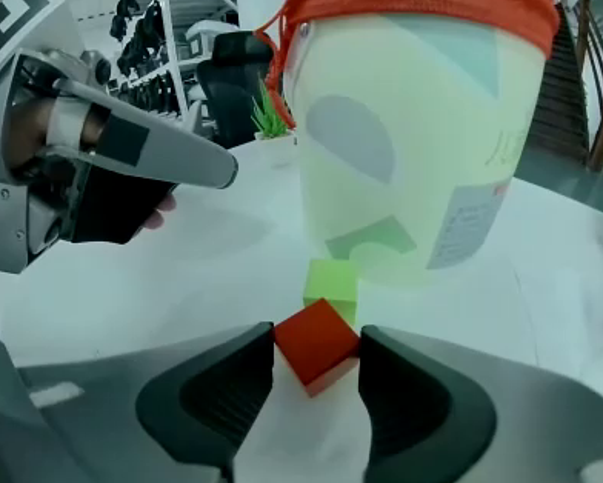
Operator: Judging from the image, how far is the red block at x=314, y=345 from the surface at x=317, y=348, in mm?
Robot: 2
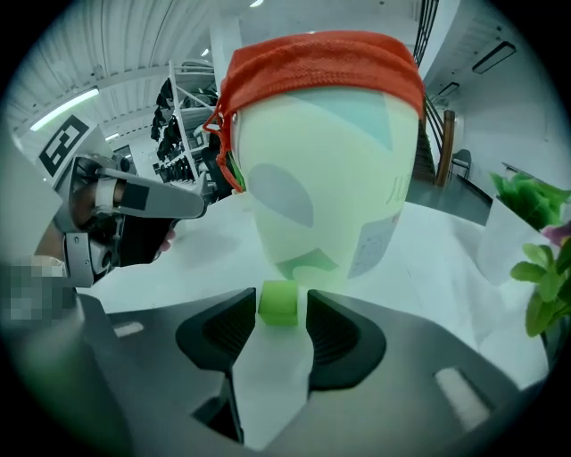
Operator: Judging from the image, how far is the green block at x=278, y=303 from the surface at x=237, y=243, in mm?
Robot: 140
